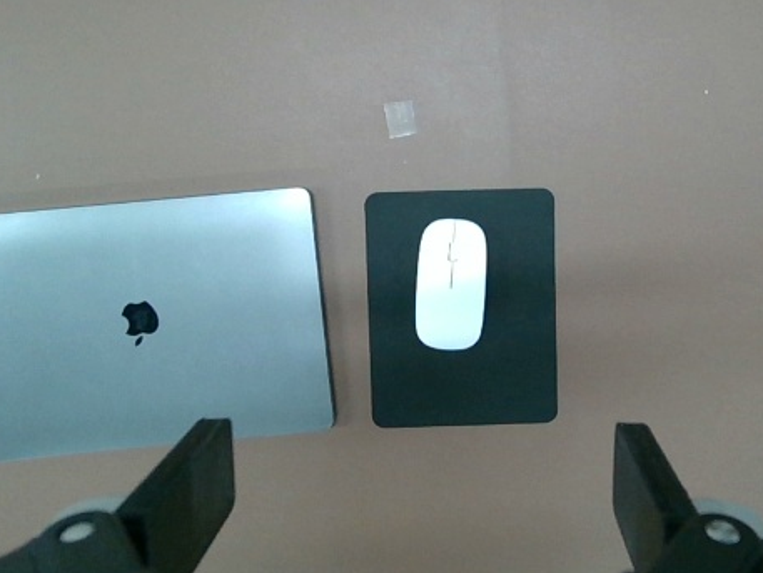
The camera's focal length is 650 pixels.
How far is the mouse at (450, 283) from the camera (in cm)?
55.0
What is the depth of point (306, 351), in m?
0.553
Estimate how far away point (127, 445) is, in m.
0.556
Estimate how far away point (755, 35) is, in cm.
55.6
